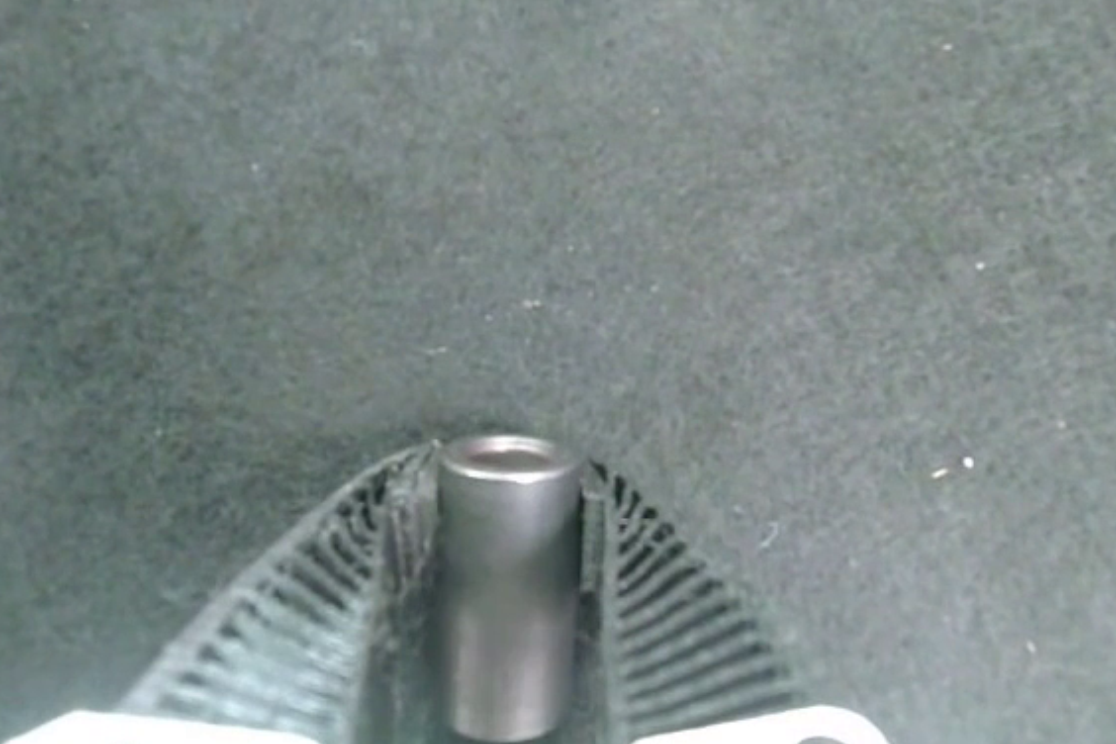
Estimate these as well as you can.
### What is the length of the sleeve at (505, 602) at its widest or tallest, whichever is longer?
Approximately 3.7 centimetres

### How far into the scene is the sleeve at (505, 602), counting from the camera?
Approximately 11.0 centimetres

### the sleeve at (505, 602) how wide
Approximately 1.7 centimetres

